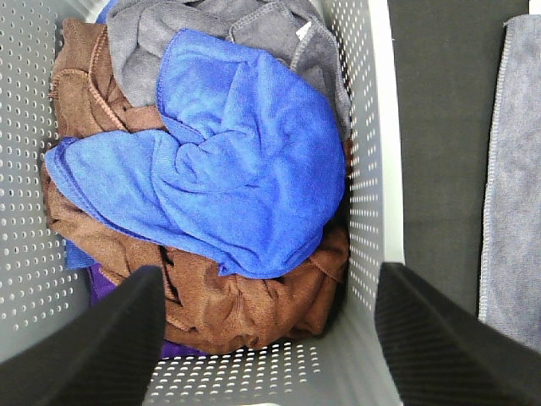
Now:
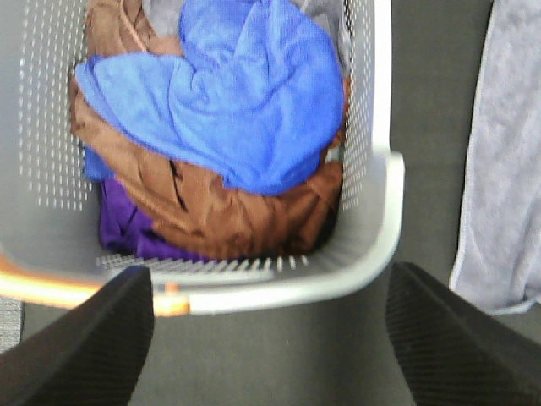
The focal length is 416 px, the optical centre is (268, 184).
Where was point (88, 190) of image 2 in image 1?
[73, 281]
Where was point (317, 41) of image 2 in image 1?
[312, 105]
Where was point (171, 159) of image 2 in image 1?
[160, 244]
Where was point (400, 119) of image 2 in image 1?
[408, 170]
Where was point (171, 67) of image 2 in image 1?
[151, 144]
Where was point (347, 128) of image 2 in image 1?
[351, 193]
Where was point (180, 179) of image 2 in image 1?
[172, 266]
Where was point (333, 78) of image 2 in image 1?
[333, 145]
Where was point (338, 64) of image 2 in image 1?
[337, 127]
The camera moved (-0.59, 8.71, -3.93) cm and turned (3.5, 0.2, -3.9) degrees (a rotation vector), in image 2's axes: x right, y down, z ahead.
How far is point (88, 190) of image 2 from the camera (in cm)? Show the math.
In image 1: (73, 281)
Lens distortion: small
With the camera's turn undone = (73, 281) rotated by (-3.5, -0.2, 3.9) degrees = (61, 295)
Parallax in y = 295 − 190 = 105 px
Pixels from centre = 295 − 184 = 111 px
Depth = (focal length × move down − pixels from centre × move ahead) ÷ parallax = (416 × 8.71 − 111 × (-3.93)) ÷ 105 = (3623.36 − (-436.23)) ÷ 105 = 4059.59 ÷ 105 = 38.7 cm
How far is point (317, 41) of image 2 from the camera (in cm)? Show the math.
In image 1: (312, 105)
Lens distortion: small
With the camera's turn undone = (312, 105) rotated by (-3.5, -0.2, 3.9) degrees = (314, 134)
Parallax in y = 134 − 41 = 93 px
Pixels from centre = 134 − 184 = -50 px
Depth = (focal length × move down − pixels from centre × move ahead) ÷ parallax = (416 × 8.71 − (-50) × (-3.93)) ÷ 93 = (3623.36 − 196.5) ÷ 93 = 3426.86 ÷ 93 = 36.8 cm
